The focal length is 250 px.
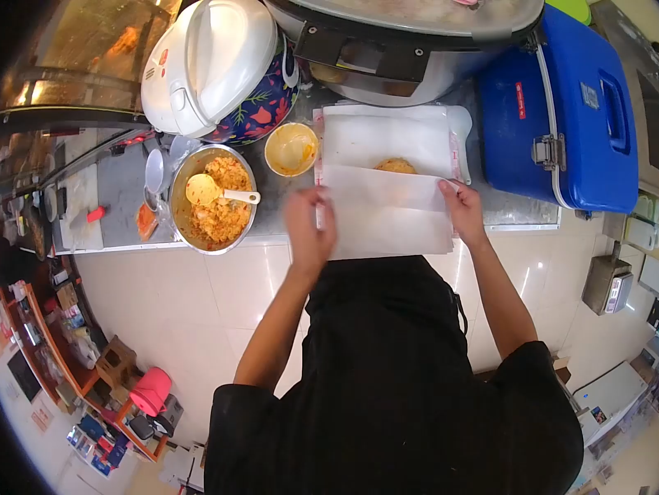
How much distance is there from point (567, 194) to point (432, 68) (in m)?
0.284

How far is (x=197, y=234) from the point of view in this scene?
49.5 centimetres

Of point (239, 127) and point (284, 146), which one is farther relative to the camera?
point (284, 146)

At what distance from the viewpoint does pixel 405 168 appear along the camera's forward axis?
1.413 feet

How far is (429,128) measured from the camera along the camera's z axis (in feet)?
1.447

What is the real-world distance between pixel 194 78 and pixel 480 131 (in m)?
0.545

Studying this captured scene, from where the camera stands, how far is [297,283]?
403 millimetres

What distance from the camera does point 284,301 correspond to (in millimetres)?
388

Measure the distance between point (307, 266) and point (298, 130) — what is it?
0.268 m

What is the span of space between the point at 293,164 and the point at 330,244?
190 mm

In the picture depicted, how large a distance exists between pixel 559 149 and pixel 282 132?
461mm

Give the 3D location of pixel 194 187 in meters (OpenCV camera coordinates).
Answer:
(-0.296, -0.128, 0.486)

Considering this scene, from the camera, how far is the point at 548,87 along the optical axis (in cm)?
18.3

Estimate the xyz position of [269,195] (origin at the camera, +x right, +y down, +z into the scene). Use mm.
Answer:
(-129, -110, 524)

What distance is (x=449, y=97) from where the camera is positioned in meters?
0.425

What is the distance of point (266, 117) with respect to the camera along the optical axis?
390 millimetres

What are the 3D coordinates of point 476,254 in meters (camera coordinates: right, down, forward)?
(0.264, 0.013, 0.404)

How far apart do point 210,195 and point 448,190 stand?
46.9 cm

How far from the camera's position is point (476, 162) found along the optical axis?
0.458 metres
